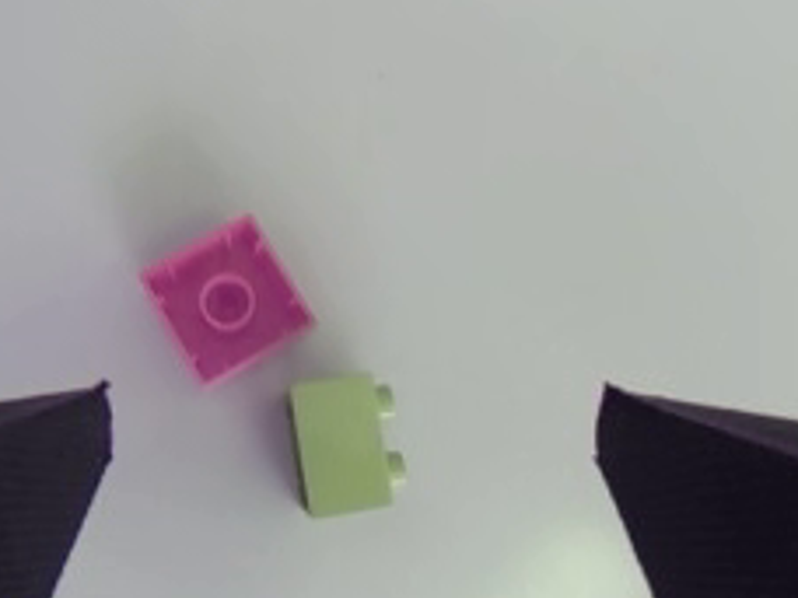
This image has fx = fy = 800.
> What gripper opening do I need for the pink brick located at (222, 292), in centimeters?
3.1
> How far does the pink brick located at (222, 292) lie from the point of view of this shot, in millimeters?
189
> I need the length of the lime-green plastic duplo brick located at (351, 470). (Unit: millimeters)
29
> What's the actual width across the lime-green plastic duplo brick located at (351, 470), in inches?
0.7
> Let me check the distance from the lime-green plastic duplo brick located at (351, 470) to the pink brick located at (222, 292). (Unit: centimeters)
5.3
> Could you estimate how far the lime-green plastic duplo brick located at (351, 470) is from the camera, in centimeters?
17.0
